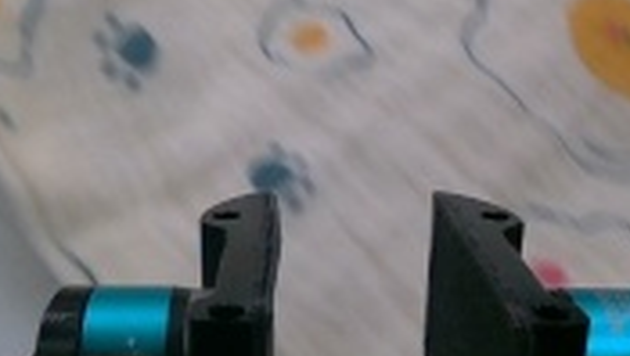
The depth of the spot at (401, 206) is 175 mm.
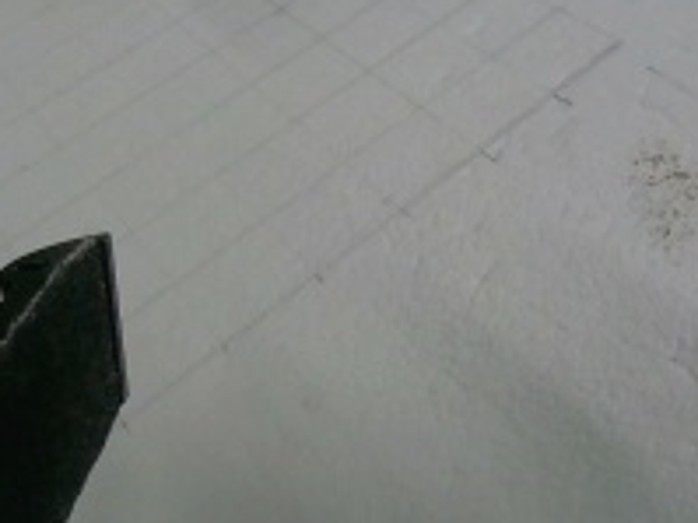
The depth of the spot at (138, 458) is 141 mm.
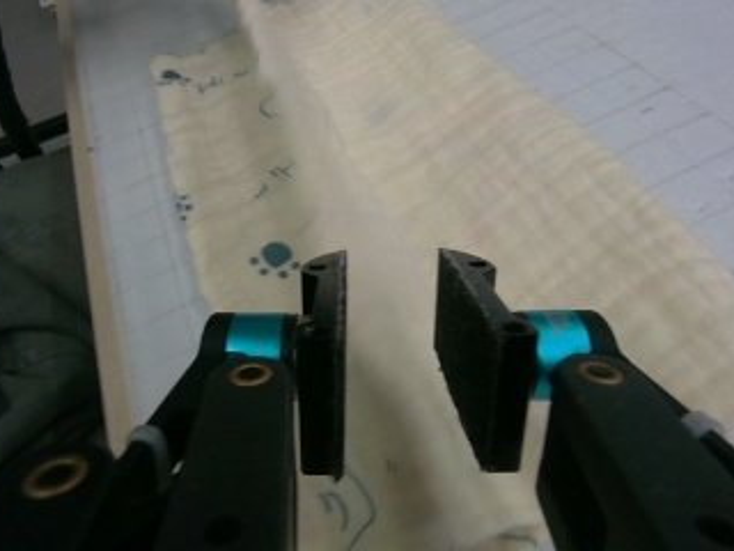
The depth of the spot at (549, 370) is 76 mm.
